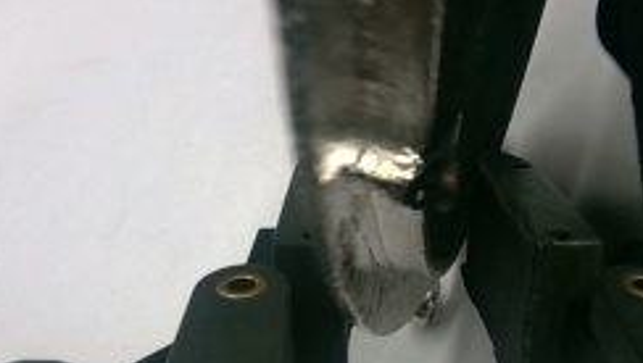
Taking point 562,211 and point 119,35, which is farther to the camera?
point 119,35

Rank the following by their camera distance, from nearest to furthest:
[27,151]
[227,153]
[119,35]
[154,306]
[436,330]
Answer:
1. [436,330]
2. [154,306]
3. [227,153]
4. [27,151]
5. [119,35]

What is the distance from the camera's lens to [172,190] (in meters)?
0.194

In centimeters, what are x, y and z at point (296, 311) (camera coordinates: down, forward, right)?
(1.9, 8.2, -0.3)

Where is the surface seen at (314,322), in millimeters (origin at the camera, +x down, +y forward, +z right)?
(21, 83, -1)

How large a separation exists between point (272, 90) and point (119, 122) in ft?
0.193

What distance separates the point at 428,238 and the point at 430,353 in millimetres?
60

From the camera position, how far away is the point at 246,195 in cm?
18.6

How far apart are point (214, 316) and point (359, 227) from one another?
0.082 ft

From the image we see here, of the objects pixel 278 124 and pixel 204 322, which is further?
pixel 278 124

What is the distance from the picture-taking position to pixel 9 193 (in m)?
0.211

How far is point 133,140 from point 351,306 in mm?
152

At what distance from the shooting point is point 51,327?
17.1cm

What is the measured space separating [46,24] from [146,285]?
166 millimetres

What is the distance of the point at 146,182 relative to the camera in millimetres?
200

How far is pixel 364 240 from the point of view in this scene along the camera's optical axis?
8.4 cm

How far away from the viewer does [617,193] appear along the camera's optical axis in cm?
15.6

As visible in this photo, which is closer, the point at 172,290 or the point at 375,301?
the point at 375,301

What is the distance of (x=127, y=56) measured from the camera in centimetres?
25.0

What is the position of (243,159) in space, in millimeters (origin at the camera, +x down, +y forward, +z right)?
(-7, 197, -26)

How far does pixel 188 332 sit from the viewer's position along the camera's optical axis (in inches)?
2.66

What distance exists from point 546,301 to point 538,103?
12.1 centimetres

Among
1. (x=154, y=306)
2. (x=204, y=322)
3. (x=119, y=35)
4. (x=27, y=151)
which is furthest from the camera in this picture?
(x=119, y=35)
